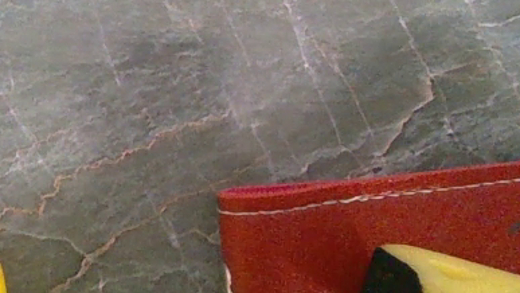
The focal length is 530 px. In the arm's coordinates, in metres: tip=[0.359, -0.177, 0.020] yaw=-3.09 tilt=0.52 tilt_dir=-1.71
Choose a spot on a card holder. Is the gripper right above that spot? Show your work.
Card holder: pixel (336, 237)
Where the gripper would land: (183, 257)
Offset right in the image: about 0.025 m
Offset up in the image: about 0.006 m
Image right, in the arm's axes = (cos(yaw), sin(yaw)) = (cos(-3.09), sin(-3.09)) = (-0.999, -0.052)
Image up, in the arm's axes = (-sin(yaw), cos(yaw)) = (0.052, -0.999)
Move = offset right * image right + offset up * image up = 0.025 * (-0.999, -0.052) + 0.006 * (0.052, -0.999) = (-0.025, -0.007) m
Target = tip + move = (0.359, -0.177) + (-0.025, -0.007) = (0.334, -0.184) m
Distance to move = sqrt((-0.025)^2 + (-0.007)^2) = 0.026 m
Lined up (within 0.02 m)? 0.026 >= 0.02, so no
